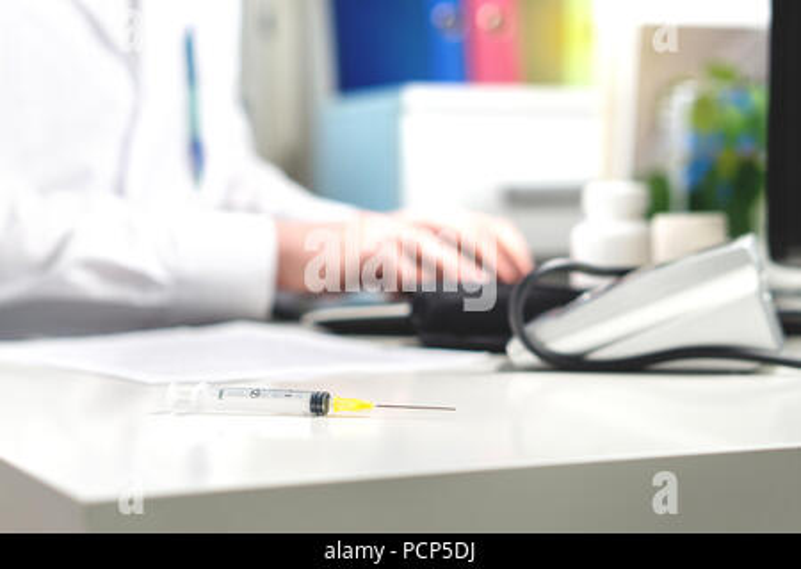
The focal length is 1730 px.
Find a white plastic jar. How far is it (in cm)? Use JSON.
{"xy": [611, 228], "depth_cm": 116.7}
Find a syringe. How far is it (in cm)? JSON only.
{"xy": [269, 402], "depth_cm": 81.1}
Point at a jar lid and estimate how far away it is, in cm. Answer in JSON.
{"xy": [614, 200], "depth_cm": 116.7}
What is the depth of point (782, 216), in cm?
105.9
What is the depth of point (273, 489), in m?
0.696
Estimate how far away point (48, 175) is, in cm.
128.5
